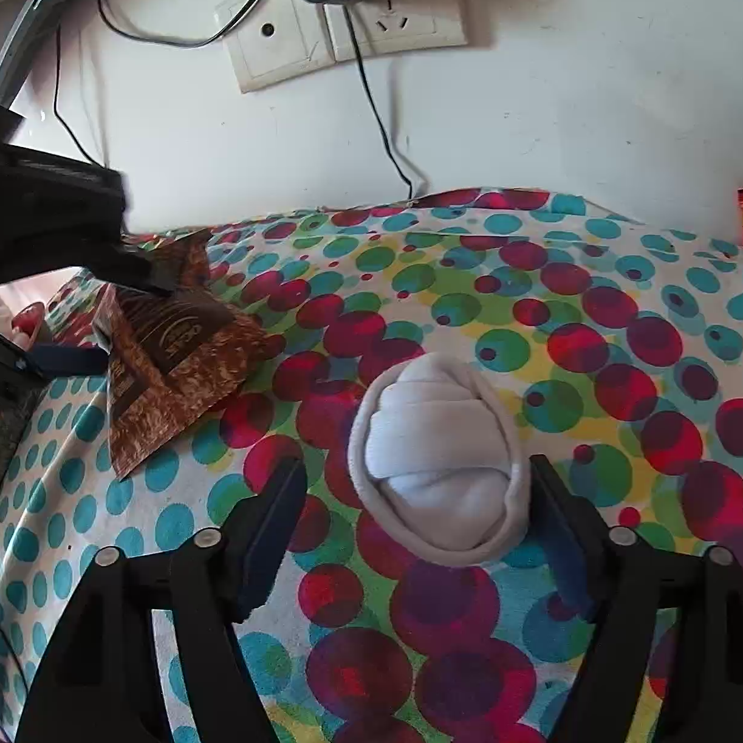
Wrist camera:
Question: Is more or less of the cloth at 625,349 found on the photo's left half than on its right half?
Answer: Less

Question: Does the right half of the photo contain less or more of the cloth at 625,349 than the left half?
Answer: More

